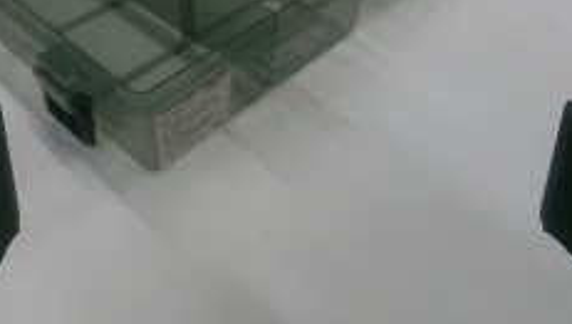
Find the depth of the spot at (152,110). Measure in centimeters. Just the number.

16.7

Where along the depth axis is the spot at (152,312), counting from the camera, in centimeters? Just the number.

16.0

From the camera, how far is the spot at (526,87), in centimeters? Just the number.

24.1

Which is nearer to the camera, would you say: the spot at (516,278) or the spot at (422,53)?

spot at (516,278)

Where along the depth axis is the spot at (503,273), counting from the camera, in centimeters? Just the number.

18.1

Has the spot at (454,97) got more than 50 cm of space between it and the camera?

no

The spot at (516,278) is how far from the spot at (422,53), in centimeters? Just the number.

11.4

